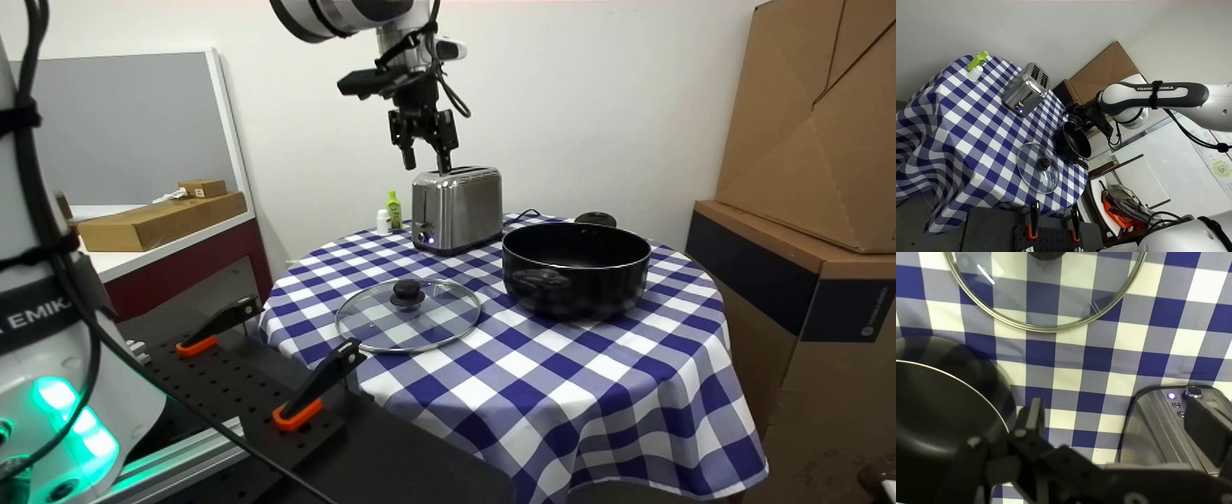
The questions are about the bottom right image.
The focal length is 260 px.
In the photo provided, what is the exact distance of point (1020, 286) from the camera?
34.2 cm

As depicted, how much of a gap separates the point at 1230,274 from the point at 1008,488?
54.1 centimetres

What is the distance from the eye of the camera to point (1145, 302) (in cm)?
35.7

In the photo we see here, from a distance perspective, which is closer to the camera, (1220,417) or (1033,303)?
(1220,417)

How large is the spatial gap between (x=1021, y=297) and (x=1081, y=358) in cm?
12.5

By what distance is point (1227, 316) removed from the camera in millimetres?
370

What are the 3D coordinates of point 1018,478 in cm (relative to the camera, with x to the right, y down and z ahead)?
(-2.1, 4.6, 11.7)

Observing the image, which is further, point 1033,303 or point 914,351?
point 1033,303

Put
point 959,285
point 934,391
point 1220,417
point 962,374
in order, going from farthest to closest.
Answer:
point 934,391 > point 959,285 > point 962,374 > point 1220,417

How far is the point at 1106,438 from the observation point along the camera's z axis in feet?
1.559

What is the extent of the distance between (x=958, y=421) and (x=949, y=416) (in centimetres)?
1.7

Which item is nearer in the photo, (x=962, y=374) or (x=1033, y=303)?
(x=962, y=374)

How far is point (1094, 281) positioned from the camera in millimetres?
341

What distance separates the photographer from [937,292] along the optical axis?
34.3cm

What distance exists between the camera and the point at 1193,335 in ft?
1.256

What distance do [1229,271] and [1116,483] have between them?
37.5 centimetres

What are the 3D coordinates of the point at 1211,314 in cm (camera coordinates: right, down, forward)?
(21.2, -9.2, 36.8)

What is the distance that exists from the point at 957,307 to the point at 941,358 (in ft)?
0.290

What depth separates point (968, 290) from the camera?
1.106 feet

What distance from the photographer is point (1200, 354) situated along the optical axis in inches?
15.66

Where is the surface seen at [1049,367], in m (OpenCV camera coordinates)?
(-0.022, -0.017, 0.400)

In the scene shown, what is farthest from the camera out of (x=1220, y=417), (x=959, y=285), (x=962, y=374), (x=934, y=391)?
(x=934, y=391)

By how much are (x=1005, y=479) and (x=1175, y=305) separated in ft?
1.113
